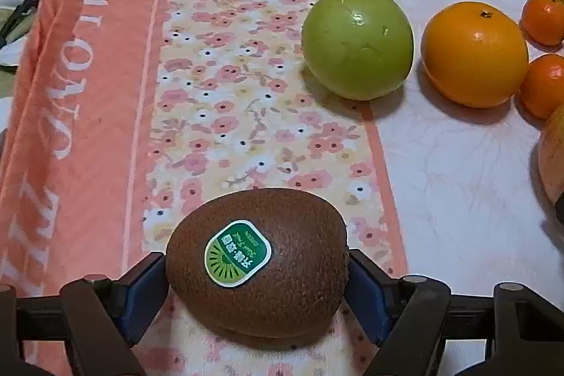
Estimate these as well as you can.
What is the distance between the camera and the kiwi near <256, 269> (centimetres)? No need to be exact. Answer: 13cm
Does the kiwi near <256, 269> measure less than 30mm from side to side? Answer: nope
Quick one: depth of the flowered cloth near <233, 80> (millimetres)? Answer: 230mm
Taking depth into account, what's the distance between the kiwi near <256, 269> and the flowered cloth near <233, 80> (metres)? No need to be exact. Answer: 0.13m
